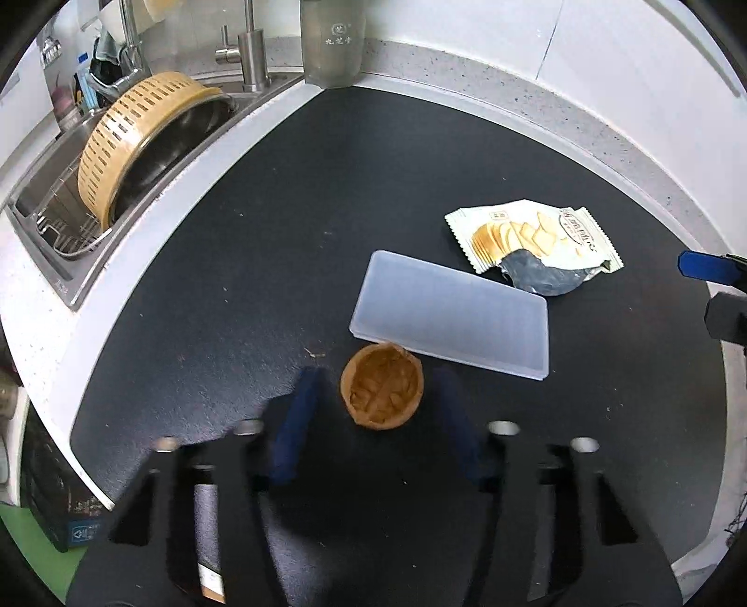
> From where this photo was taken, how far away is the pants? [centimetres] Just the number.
not visible
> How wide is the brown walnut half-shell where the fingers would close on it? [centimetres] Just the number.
3.6
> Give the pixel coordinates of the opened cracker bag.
(532, 241)
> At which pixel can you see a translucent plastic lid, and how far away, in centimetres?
(450, 317), 14.2 cm
